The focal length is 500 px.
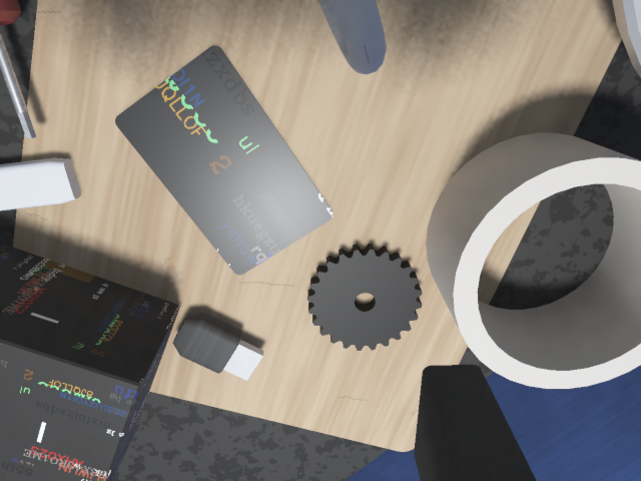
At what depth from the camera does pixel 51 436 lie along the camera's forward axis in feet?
0.625

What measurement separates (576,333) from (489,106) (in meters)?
0.104

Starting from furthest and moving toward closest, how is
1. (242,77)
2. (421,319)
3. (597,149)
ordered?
(421,319) → (242,77) → (597,149)

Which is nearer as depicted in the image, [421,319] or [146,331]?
[146,331]

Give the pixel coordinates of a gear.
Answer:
[356,281]

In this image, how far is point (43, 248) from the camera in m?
0.226

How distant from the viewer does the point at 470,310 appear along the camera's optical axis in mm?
186

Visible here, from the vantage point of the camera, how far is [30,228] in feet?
0.731

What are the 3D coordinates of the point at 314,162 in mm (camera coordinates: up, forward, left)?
(33, 213, 2)

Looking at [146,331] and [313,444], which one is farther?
[313,444]

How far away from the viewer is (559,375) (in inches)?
7.78

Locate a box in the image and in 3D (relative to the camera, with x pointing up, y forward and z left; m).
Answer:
(72, 368), at (-0.046, 0.179, 0.089)

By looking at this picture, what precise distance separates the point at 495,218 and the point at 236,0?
12.6cm

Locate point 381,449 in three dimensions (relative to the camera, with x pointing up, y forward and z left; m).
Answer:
(-0.114, 0.273, -0.033)

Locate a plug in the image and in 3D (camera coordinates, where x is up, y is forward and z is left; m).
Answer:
(216, 346), at (-0.049, 0.232, 0.048)

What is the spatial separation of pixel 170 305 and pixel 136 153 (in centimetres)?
7.1

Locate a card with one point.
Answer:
[224, 161]

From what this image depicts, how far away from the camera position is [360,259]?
22.3cm

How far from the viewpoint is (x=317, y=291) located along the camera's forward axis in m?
0.228

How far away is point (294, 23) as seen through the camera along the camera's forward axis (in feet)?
0.633

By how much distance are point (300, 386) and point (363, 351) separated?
3.8 centimetres
